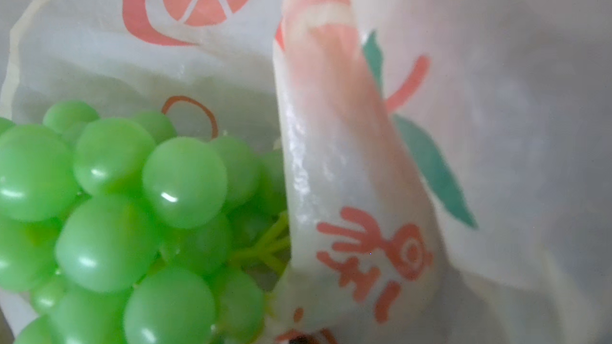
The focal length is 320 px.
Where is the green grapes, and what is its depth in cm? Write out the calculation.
Location: (99, 233)
Opposite edges: (73, 211), (140, 277)
Apparent size = sqrt((140 - 73)^2 + (277 - 211)^2) = 94 px
Real size ≈ 2.2 cm
Distance from the camera = focal length * real size / apparent size = 320 * 2.2 / 94 = 7.5 cm
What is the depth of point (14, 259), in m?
0.088
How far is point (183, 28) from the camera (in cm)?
11.1
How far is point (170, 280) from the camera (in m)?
0.079
